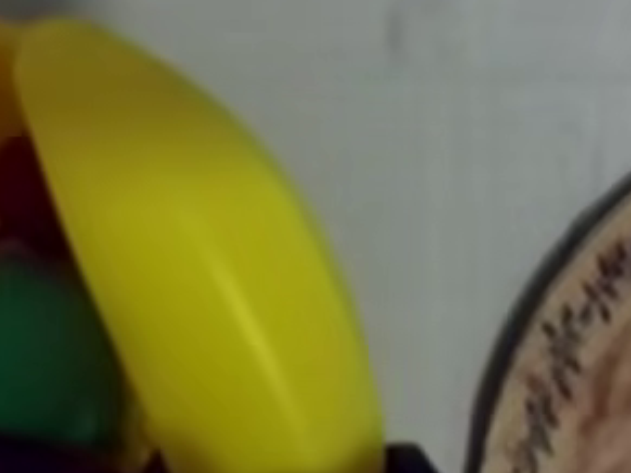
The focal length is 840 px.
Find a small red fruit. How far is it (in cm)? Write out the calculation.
Location: (18, 189)
Edges: (12, 238), (19, 137)
Size in the image = √((19 - 12)² + (238 - 137)²) = 101 px
Physical size ≈ 4.0 cm
Distance from the camera = focal length · physical size / size in the image = 840 · 4.0 / 101 = 33.3 cm
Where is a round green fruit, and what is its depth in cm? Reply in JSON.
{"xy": [18, 350], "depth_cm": 28.9}
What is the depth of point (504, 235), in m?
0.36
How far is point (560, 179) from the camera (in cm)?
36.1
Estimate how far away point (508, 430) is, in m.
0.35
